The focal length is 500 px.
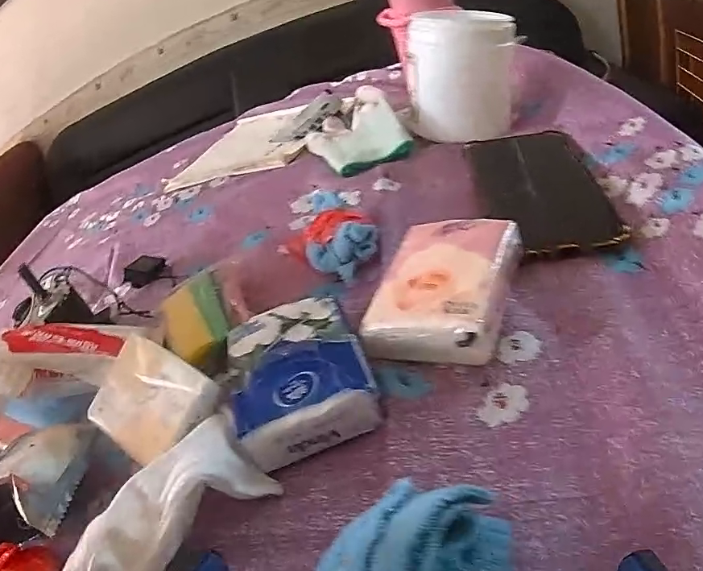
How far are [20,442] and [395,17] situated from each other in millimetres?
522

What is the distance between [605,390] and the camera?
167mm

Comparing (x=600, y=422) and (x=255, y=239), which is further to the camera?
(x=255, y=239)

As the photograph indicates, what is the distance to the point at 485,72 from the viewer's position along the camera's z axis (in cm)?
34.8

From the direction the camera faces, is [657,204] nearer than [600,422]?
No

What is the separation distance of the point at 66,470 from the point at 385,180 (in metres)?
0.271

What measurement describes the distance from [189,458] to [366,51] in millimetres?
1502

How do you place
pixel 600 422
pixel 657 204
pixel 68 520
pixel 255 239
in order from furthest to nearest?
pixel 255 239 → pixel 657 204 → pixel 68 520 → pixel 600 422

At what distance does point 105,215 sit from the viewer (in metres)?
0.610

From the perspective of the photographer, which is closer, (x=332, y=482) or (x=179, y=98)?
(x=332, y=482)

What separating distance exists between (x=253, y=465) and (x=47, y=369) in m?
0.145

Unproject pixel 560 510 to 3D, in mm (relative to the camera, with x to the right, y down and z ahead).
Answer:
(66, 70, 136)

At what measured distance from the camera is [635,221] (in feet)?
0.807

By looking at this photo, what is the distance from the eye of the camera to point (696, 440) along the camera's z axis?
0.445 feet

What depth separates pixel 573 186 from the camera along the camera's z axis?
280mm

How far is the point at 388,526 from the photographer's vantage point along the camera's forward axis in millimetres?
112

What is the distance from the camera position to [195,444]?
171 millimetres

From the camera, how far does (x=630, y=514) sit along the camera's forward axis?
0.125 meters

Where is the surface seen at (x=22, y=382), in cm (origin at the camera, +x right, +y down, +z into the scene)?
(-18.3, 3.9, 22.6)

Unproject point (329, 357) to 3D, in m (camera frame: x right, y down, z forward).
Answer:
(-0.009, 0.029, 0.196)

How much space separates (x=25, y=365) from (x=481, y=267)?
240 millimetres

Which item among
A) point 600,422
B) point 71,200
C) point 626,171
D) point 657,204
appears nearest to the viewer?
point 600,422

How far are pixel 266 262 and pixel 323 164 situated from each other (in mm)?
153
